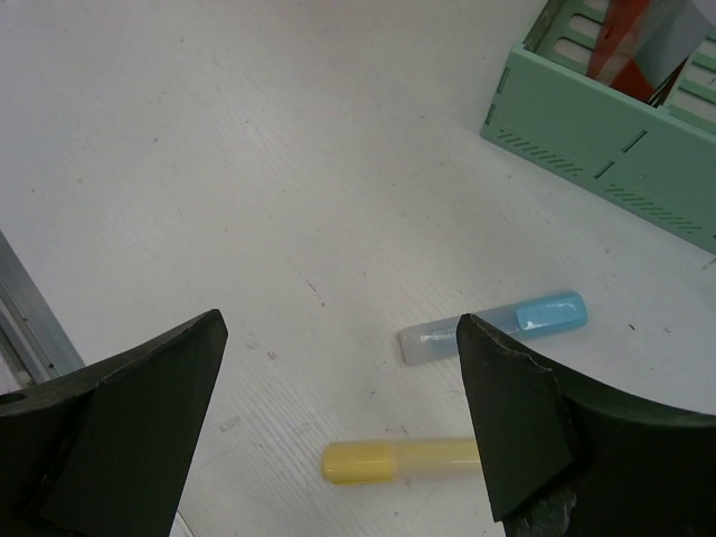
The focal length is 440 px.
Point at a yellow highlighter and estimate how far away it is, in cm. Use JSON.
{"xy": [351, 463], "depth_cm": 25.7}
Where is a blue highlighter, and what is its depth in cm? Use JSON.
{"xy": [429, 341], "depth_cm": 28.3}
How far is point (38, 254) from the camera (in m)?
0.32
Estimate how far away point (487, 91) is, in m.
0.32
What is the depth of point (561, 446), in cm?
7.5
